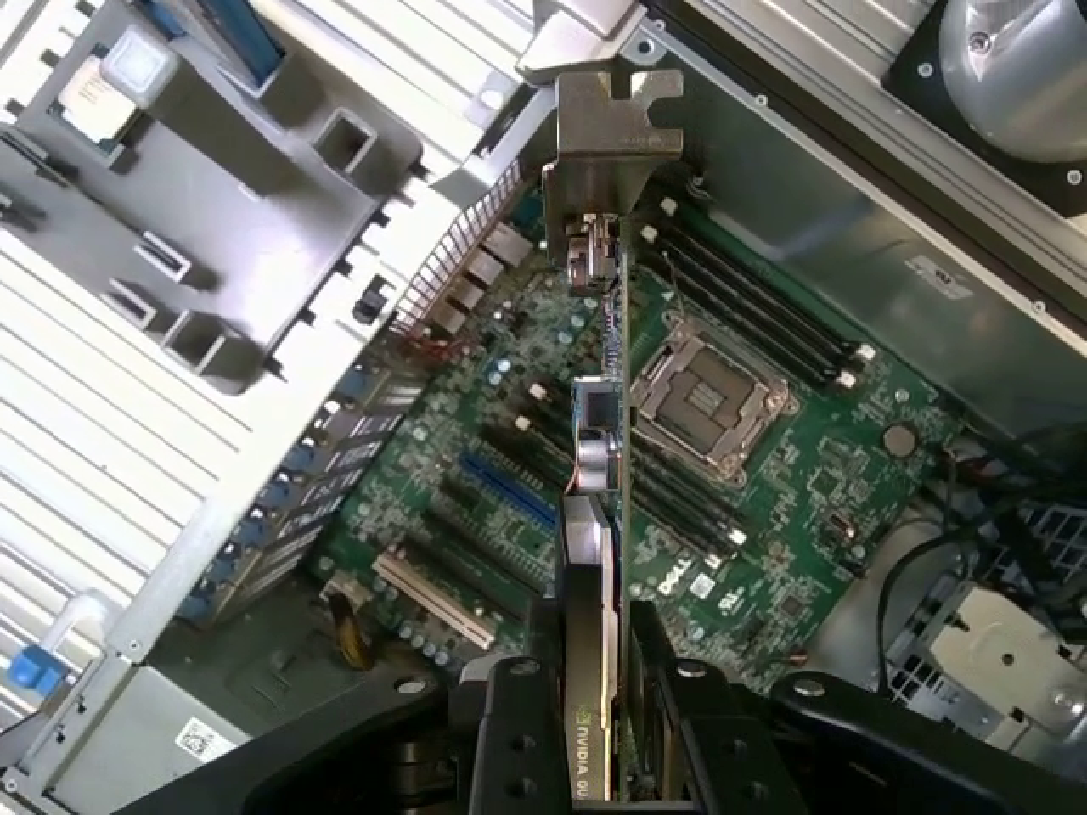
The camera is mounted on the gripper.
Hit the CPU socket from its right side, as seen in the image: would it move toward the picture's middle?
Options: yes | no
yes

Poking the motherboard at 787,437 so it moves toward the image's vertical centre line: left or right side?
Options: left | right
right

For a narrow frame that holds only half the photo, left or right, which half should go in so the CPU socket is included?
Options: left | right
right

